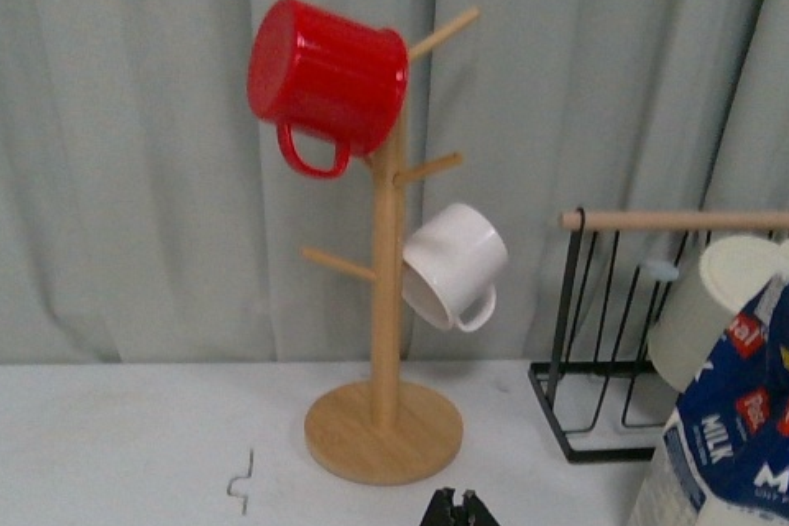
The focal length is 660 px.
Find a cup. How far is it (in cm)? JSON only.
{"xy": [326, 74], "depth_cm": 34.1}
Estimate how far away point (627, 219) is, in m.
0.47
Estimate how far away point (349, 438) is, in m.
0.50
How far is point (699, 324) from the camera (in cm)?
43.5
